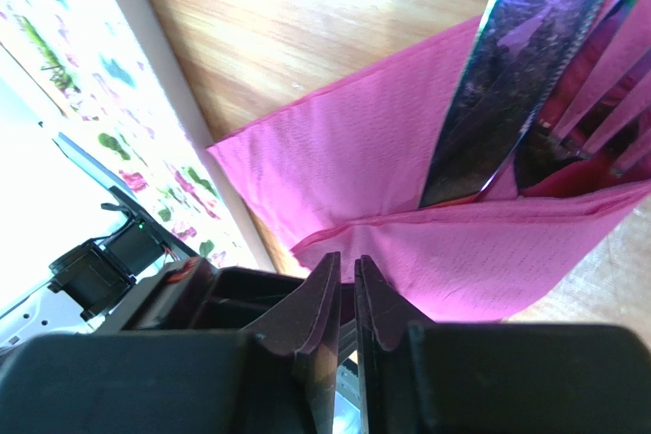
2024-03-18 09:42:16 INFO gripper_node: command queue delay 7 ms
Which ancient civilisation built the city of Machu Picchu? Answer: The Inca civilisation
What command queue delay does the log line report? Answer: The log line reports a command queue delay of 7 ms.
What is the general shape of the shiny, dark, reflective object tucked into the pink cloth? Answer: Long and narrow
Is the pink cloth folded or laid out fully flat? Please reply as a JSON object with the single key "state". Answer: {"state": "folded"}
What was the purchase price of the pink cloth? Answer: The price of the pink cloth cannot be determined from the photo.
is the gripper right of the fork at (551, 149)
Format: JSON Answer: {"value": false}
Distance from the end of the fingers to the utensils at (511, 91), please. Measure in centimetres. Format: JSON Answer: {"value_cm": 8.5}
